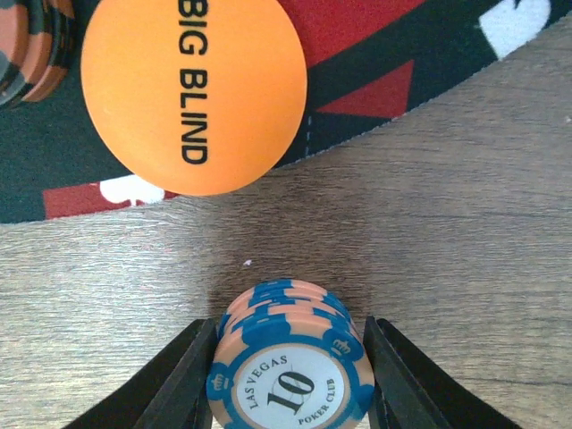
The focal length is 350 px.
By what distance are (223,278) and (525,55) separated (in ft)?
0.31

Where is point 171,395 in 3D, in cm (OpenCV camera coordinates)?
(-2.0, 3.2, 6.1)

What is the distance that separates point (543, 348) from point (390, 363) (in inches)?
2.70

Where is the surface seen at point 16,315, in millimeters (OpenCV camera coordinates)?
(-76, 28, 98)

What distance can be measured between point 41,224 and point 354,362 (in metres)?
0.09

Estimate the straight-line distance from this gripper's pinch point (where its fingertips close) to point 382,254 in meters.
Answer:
0.04

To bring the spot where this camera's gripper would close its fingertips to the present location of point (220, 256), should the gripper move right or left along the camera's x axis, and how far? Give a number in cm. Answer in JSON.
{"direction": "left", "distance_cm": 1.9}

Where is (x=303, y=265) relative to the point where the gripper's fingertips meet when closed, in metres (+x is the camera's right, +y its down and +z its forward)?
(0.004, -0.020, 0.001)

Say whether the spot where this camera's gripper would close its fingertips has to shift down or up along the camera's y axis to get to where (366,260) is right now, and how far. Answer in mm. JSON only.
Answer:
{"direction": "up", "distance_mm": 22}

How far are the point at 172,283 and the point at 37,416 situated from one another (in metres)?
0.07

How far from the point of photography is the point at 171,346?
0.07m

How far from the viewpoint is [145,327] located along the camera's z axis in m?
0.10

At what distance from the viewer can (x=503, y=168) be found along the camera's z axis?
9.0 centimetres

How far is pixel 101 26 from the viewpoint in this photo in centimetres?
7.1

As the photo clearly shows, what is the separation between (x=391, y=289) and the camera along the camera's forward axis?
0.10 m

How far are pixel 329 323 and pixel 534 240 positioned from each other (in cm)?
6.4

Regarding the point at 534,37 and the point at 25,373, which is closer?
the point at 534,37

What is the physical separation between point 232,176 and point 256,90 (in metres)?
0.02

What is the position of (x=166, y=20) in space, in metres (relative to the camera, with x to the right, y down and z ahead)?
(-0.024, -0.040, 0.071)

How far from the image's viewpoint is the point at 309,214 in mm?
92

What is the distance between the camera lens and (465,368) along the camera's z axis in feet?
0.35

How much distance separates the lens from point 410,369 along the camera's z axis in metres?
0.07

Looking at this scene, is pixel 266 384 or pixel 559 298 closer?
pixel 266 384

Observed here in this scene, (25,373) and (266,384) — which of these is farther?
(25,373)

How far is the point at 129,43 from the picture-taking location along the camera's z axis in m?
0.07
